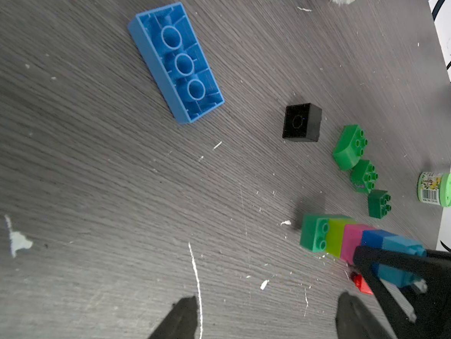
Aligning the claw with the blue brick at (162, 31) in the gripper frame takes 6.2 cm to the left and 8.6 cm up.
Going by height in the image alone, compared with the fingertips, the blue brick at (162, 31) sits higher.
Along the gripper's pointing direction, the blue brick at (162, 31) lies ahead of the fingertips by 11.1 cm.
